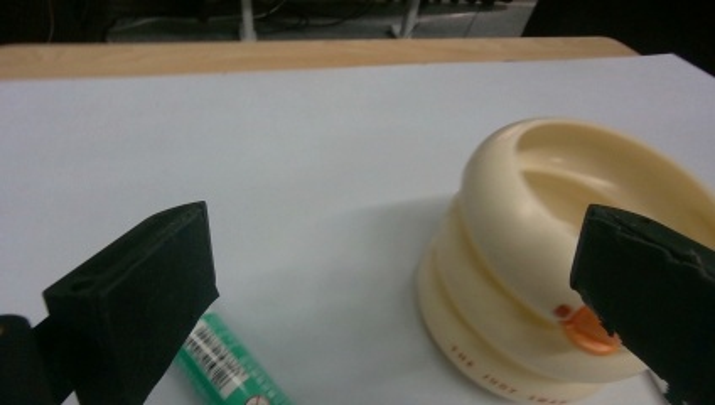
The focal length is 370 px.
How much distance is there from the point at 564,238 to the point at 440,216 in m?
0.133

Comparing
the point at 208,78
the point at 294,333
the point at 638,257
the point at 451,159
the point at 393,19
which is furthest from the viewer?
the point at 393,19

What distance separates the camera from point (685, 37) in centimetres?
86.2

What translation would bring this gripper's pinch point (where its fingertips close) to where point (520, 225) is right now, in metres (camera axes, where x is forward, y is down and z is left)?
(0.005, 0.000, -0.043)

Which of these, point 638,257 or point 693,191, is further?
point 693,191

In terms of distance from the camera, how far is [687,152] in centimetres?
34.6

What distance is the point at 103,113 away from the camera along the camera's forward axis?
0.866ft

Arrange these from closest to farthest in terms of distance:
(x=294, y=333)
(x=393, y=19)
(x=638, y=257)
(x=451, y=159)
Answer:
(x=638, y=257), (x=294, y=333), (x=451, y=159), (x=393, y=19)

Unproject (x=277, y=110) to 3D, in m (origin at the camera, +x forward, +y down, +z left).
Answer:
(0.297, -0.075, 0.065)

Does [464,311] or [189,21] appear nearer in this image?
[464,311]

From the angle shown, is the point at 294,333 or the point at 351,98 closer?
the point at 294,333

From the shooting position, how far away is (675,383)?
2.55 inches

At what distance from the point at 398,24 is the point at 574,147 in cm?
206.6

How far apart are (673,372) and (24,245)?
0.262 meters

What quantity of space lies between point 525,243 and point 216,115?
0.245m

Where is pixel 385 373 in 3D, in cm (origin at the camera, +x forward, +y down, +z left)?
(17.4, 8.1, -1.3)

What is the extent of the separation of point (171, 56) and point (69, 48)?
3.53 inches

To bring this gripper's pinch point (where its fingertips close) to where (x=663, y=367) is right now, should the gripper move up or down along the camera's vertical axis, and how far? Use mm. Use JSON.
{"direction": "down", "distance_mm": 23}

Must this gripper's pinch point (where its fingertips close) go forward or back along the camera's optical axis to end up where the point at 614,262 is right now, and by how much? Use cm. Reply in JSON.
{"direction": "back", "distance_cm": 3.8}

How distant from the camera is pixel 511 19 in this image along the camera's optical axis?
2.313 metres

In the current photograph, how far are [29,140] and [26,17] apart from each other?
3.814 ft

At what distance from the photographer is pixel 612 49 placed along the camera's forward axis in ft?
1.775

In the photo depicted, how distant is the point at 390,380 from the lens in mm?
172

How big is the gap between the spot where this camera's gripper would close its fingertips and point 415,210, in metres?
0.136

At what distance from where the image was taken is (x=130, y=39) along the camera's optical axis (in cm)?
153.2

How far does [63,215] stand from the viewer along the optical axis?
0.205 metres

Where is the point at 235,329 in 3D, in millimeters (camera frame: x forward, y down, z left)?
(177, 62, 59)
